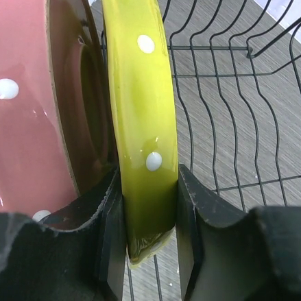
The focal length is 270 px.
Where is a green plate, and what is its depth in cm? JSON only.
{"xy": [139, 109], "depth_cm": 10.7}
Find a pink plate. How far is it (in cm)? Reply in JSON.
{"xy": [12, 109], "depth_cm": 9.5}
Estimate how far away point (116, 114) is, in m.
0.10
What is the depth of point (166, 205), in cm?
11.5
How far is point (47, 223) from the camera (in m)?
0.07
